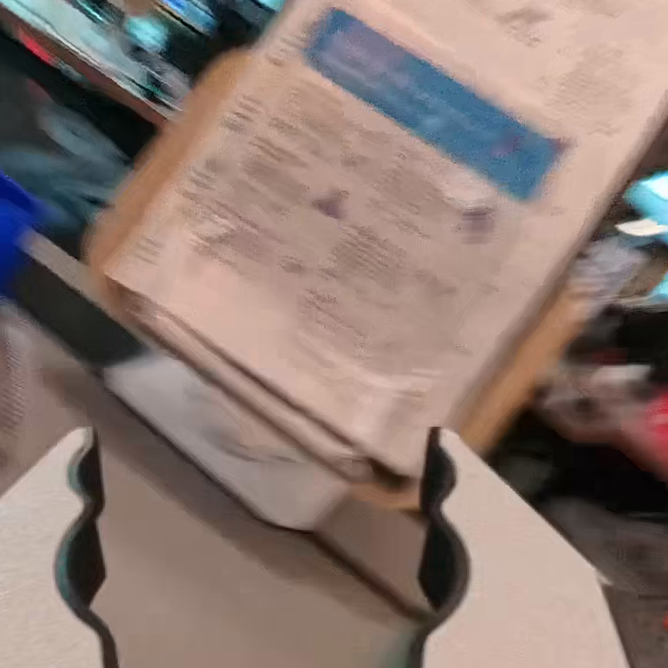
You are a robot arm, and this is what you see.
Report the depth value at the surface at (636, 573). (Unit: cm) A rough figure will do. Format: JSON Answer: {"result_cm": 332}
Depth to the surface at (483, 236), please. (Unit: cm) A rough figure will do. Format: JSON Answer: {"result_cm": 53}
What distance separates the surface at (446, 4) from the camera? (Unit: cm) A rough figure will do. Format: JSON Answer: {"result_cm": 58}
If I'm looking through this camera, how far away is the surface at (145, 294)? (Unit: cm) A rough figure will do. Format: JSON Answer: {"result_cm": 50}
